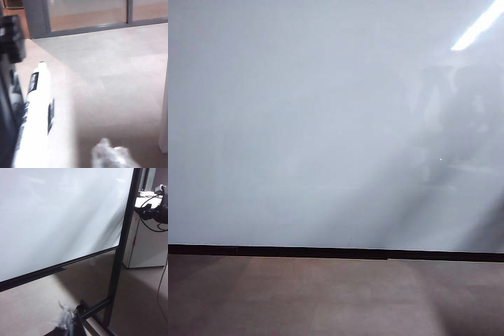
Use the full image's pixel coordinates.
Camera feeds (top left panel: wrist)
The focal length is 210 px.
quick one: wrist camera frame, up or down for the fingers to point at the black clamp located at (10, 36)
up
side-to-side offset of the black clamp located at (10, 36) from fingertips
0.5 inches left
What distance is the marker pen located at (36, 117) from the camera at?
roughly 4.9 inches
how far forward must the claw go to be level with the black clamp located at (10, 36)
roughly 1.1 inches
